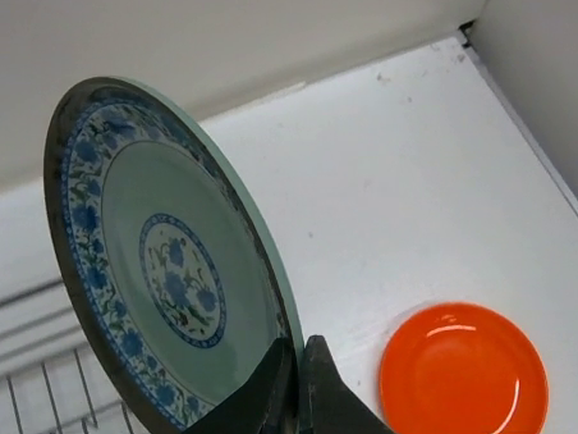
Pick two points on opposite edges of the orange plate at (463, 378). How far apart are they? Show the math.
Actual size ~ 14.8 cm
Edges: (380, 373), (543, 370)
Size in the image = sqrt((543 - 380)**2 + (373 - 370)**2) = 163 px
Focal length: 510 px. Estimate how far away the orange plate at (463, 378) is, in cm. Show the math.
Distance from the camera = focal length * actual size / size in the image = 510 * 14.8 / 163 = 46.3 cm
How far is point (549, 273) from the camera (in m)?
0.505
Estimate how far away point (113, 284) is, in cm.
20.1
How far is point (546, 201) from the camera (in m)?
0.532
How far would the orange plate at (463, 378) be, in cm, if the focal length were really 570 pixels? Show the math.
Distance from the camera = focal length * actual size / size in the image = 570 * 14.8 / 163 = 51.8 cm
